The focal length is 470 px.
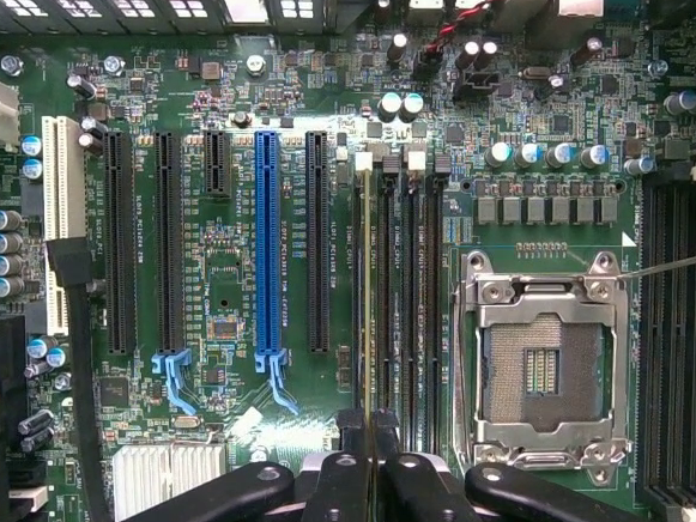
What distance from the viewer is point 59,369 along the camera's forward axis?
0.19 metres

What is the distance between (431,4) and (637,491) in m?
0.22

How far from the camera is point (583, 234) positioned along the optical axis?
0.665 ft

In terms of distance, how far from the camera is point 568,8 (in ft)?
0.56

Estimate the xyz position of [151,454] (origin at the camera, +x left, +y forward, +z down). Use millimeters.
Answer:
(81, 189, 79)

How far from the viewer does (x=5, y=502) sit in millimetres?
171

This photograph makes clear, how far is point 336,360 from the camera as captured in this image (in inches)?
7.86

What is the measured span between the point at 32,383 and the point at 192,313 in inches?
2.91

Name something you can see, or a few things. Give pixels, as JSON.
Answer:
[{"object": "ram", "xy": [368, 286]}]

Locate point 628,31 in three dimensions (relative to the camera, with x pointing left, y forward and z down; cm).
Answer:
(-12.0, 20.3, -9.8)

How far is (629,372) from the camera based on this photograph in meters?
0.20

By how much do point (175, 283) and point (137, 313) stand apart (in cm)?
2.1

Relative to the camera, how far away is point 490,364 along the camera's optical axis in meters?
0.20

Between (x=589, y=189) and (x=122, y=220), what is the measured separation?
196 millimetres

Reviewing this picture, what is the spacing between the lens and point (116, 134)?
0.19 metres
